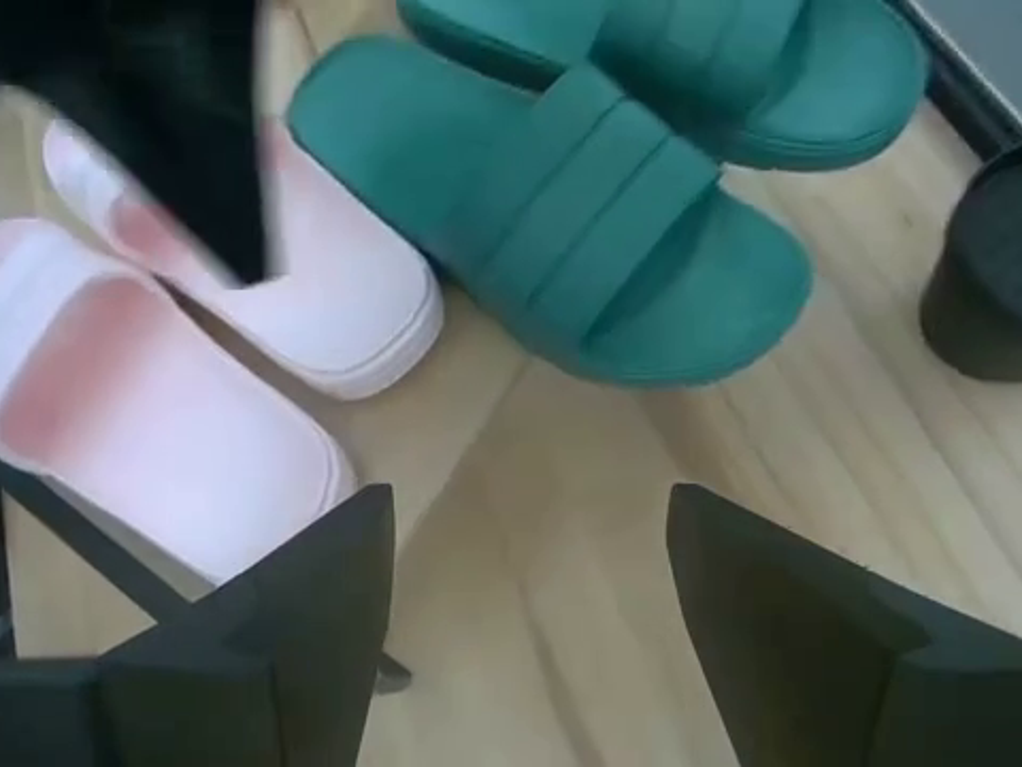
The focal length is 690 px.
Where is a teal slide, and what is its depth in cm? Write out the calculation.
Location: (550, 192)
Edge pixels: (469, 290), (635, 102)
Span in pixels = √((635 − 469)² + (290 − 102)²) = 251 px
Actual span ≈ 9.9 cm
Depth = focal length × actual span / span in pixels = 690 × 9.9 / 251 = 27.2 cm
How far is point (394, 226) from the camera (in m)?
0.32
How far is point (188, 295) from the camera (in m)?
0.32
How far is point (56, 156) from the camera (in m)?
0.34
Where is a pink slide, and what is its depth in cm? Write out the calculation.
Location: (101, 393)
Edge pixels: (58, 482), (194, 327)
Span in pixels = √((194 − 58)² + (482 − 327)²) = 206 px
Actual span ≈ 8.6 cm
Depth = focal length × actual span / span in pixels = 690 × 8.6 / 206 = 28.8 cm
